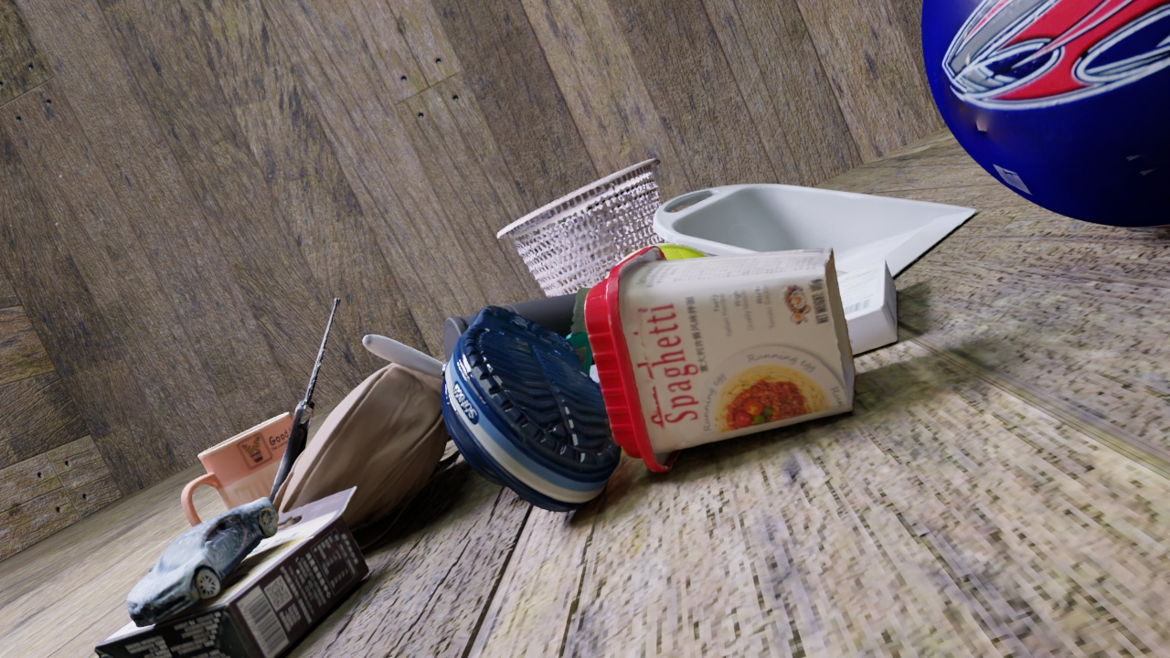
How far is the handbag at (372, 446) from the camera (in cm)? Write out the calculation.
Edges: (396, 364), (287, 513)
Real span ≈ 14.7 cm
Span in pixels = √((396 - 287)² + (513 - 364)²) = 185 px
Focal length ≈ 840 px
Depth = focal length × real span / span in pixels = 840 × 14.7 / 185 = 66.7 cm
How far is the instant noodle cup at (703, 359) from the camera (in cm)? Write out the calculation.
Edges: (593, 359), (853, 359)
Real span ≈ 14.3 cm
Span in pixels = 853 - 593 = 260 px
Depth = focal length × real span / span in pixels = 840 × 14.3 / 260 = 46.2 cm
